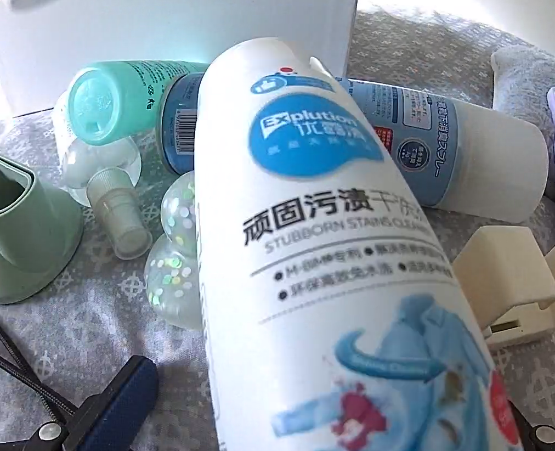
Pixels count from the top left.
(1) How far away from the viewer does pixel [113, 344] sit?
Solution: Estimated at 9.9 cm.
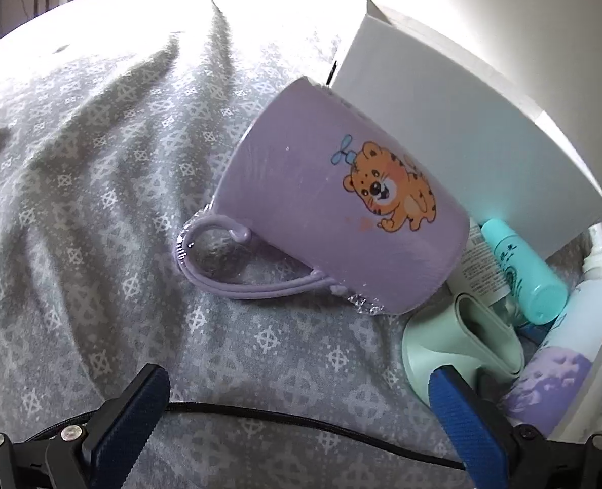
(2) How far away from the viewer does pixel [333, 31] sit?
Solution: Estimated at 38.6 cm.
